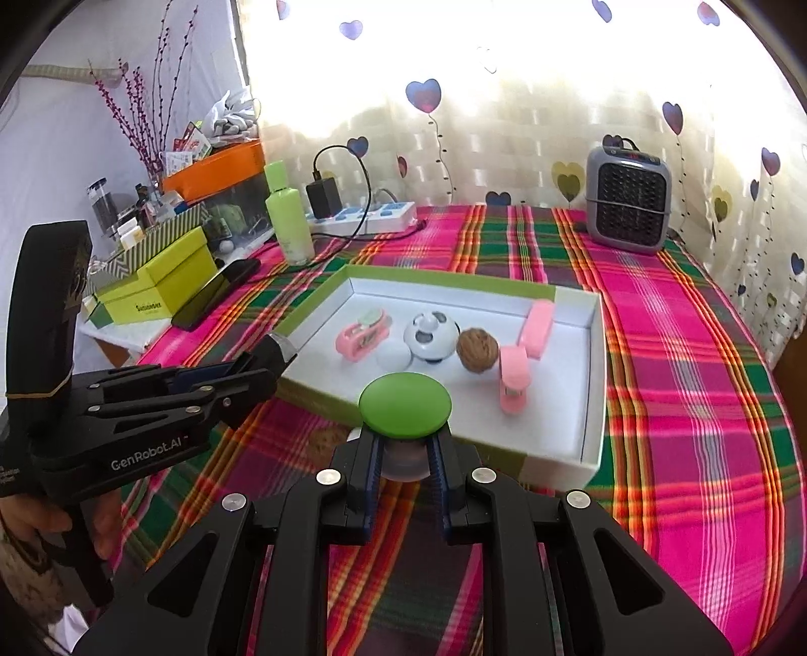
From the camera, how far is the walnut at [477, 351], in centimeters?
20.3 centimeters.
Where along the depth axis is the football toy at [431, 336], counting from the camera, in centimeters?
22.9 centimeters.
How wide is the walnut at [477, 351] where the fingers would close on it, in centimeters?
2.8 centimeters.
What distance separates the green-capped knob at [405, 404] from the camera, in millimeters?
108 millimeters.
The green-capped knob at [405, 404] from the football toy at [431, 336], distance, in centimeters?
12.5 centimeters.
